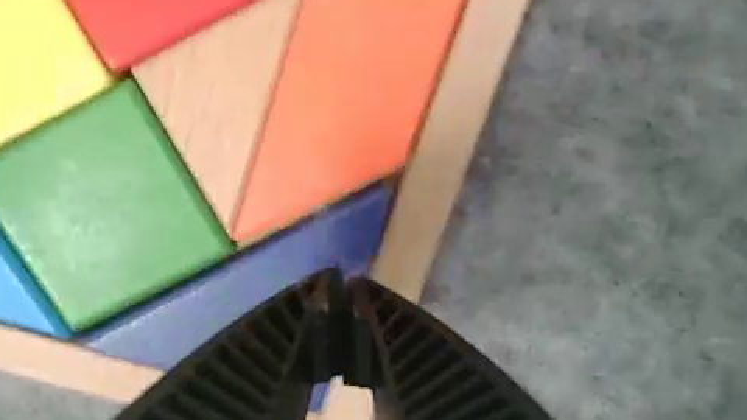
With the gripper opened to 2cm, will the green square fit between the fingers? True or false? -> false
